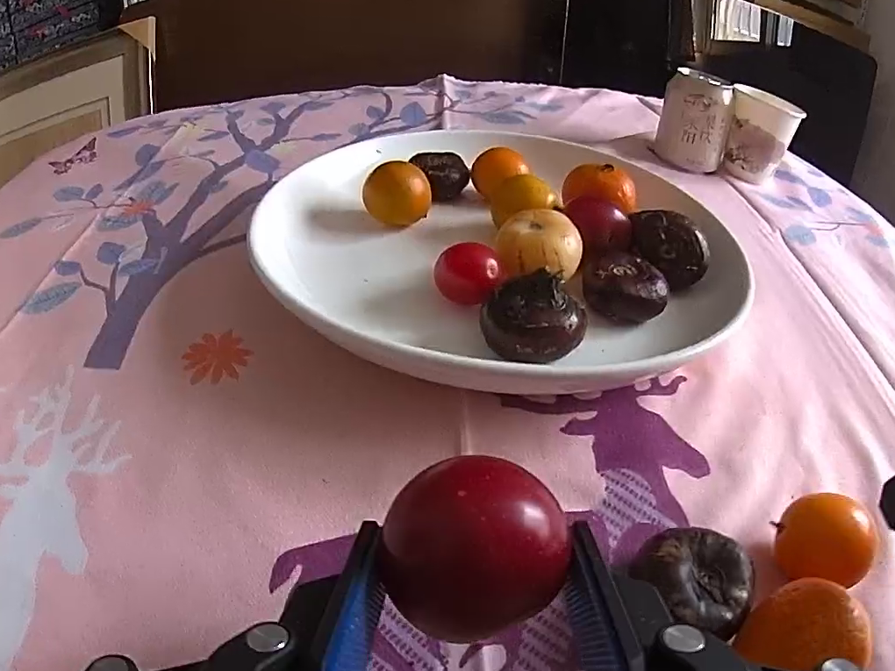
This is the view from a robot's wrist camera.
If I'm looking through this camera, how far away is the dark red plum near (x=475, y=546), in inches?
3.8 inches

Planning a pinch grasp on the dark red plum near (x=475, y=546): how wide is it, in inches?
1.5 inches

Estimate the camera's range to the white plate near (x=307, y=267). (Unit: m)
0.250 meters

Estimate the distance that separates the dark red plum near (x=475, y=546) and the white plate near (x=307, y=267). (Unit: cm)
19.8 centimeters

